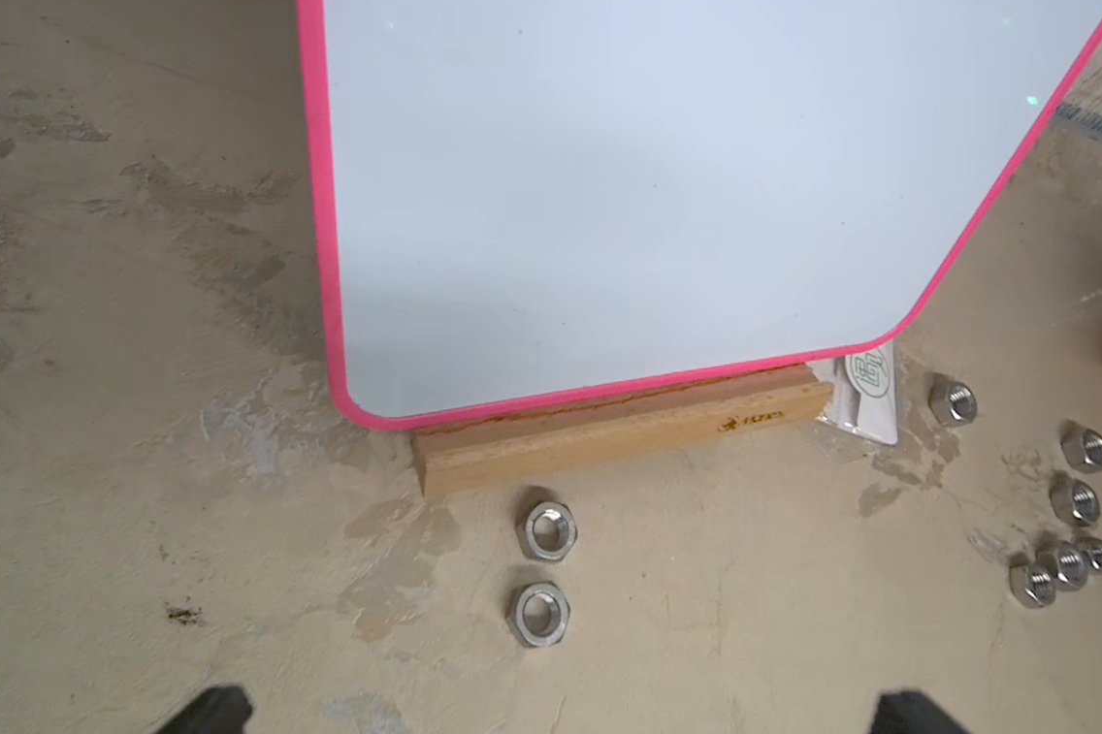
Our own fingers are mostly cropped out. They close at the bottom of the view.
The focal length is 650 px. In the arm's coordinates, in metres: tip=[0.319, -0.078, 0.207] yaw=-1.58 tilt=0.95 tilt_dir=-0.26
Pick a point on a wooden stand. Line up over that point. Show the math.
Wooden stand: pixel (511, 448)
Spot straight below the gripper: (420, 697)
Offset right in the picture ~ 0.018 m
Offset up in the picture ~ 0.079 m
Picture right, in the arm's axes = (cos(yaw), sin(yaw)) = (cos(-1.58), sin(-1.58)) = (-0.009, -1.000)
Picture up, in the arm's axes = (-sin(yaw), cos(yaw)) = (1.000, -0.009)
Move = offset right * picture right + offset up * picture up = 0.018 * (-0.009, -1.000) + 0.079 * (1.000, -0.009) = (0.079, -0.019) m
New position = tip + move = (0.319, -0.078) + (0.079, -0.019) = (0.398, -0.097) m
Length of the move = sqrt(0.079**2 + (-0.019)**2) = 0.081 m
Already lined up (within 0.02 m)? 0.081 >= 0.02, so no
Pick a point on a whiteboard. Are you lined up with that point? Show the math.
Whiteboard: pixel (698, 36)
Spot straight below the gripper: (420, 697)
Offset right in the picture ~ 0.041 m
Offset up in the picture ~ 0.156 m
Picture right, in the arm's axes = (cos(yaw), sin(yaw)) = (cos(-1.58), sin(-1.58)) = (-0.009, -1.000)
Picture up, in the arm's axes = (-sin(yaw), cos(yaw)) = (1.000, -0.009)
Move = offset right * picture right + offset up * picture up = 0.041 * (-0.009, -1.000) + 0.156 * (1.000, -0.009) = (0.156, -0.042) m
New position = tip + move = (0.319, -0.078) + (0.156, -0.042) = (0.475, -0.120) m
Length of the move = sqrt(0.156**2 + (-0.042)**2) = 0.162 m
Lined up (within 0.02 m)? 0.162 >= 0.02, so no
